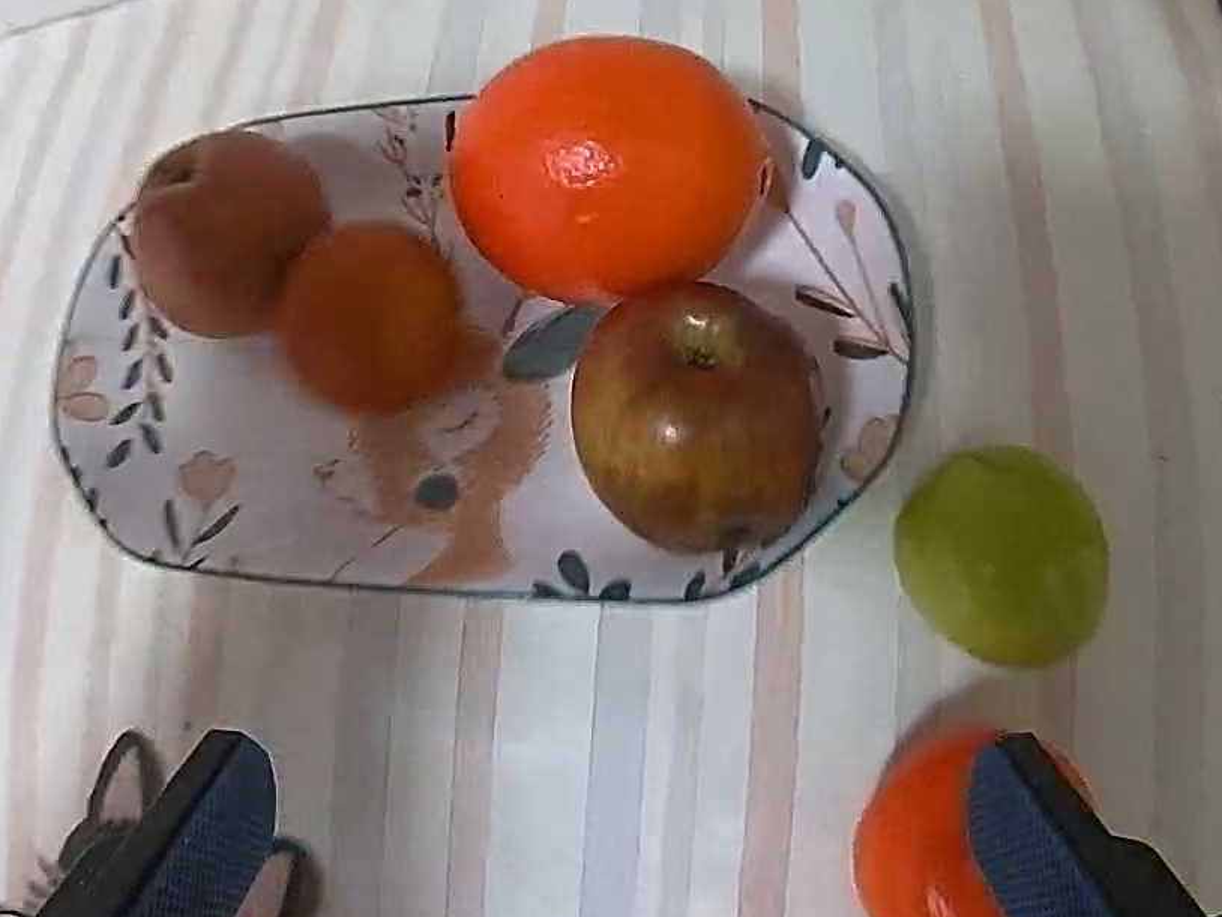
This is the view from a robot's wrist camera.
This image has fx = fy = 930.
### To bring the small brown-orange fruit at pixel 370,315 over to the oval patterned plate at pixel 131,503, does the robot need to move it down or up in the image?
down

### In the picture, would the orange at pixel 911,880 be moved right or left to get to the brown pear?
left

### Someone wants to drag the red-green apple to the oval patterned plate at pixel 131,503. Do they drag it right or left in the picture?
left

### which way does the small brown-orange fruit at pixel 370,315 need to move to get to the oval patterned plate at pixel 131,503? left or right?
left

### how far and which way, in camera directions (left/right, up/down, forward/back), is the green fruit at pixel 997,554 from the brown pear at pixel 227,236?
right 8 inches, down 3 inches, back 1 inch

